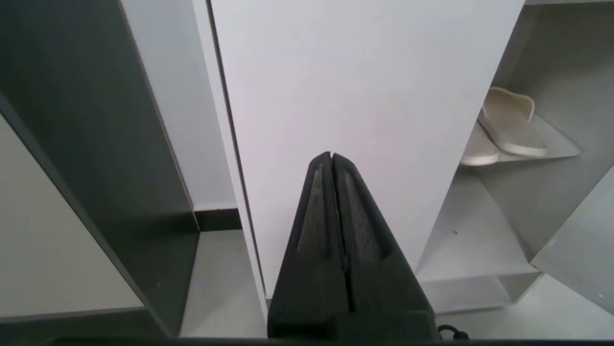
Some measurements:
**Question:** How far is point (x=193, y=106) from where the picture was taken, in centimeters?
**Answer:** 55 cm

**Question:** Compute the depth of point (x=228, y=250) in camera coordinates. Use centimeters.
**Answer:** 70 cm

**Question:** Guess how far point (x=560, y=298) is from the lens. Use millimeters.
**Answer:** 627 mm

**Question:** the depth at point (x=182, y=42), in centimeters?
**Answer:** 48 cm

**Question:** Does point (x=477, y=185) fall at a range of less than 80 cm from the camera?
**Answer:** yep

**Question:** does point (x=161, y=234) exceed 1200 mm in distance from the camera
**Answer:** nope

